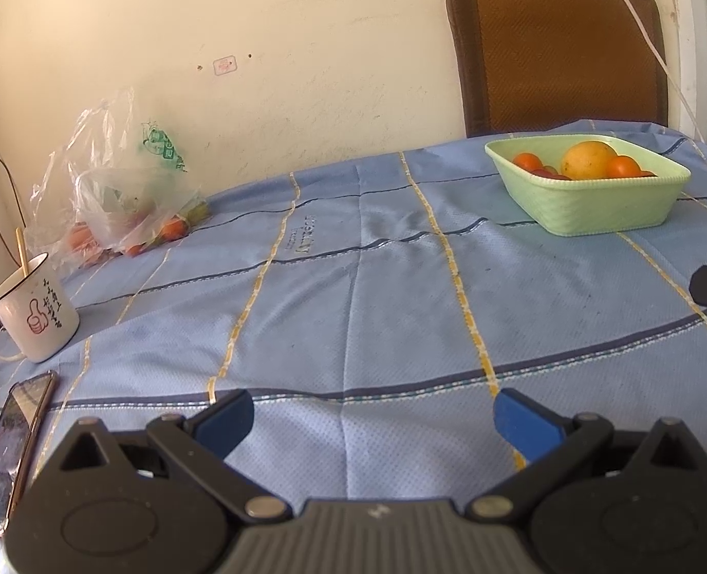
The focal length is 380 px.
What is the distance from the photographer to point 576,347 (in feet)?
0.598

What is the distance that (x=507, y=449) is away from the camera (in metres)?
0.147

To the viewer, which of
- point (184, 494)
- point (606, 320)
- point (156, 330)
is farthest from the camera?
point (156, 330)

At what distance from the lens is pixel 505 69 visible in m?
0.438

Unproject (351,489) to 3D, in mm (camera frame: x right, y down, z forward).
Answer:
(-2, 88, 151)

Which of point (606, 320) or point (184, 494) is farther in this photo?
point (606, 320)

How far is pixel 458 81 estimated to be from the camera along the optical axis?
1.544 ft

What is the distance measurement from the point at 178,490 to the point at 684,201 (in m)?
0.468

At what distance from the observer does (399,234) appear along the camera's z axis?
0.332m

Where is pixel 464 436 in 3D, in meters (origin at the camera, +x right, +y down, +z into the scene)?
(0.049, 0.067, 0.157)

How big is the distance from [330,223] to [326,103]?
0.218 m

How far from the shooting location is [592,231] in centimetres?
26.8

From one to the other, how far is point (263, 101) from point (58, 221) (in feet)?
1.197

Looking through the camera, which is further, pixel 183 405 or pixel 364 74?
pixel 364 74

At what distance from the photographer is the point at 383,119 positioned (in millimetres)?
509

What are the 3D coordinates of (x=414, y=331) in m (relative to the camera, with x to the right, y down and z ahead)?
(0.036, 0.027, 0.225)

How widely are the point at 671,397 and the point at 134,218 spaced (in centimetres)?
58.0

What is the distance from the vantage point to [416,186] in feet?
1.470

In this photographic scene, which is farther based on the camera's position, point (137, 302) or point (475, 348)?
point (137, 302)

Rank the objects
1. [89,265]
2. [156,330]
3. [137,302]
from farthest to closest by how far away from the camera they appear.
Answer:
[89,265], [137,302], [156,330]

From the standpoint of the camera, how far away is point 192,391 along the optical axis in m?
0.219

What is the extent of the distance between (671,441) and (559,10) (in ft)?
1.865

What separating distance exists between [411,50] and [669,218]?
1.266ft
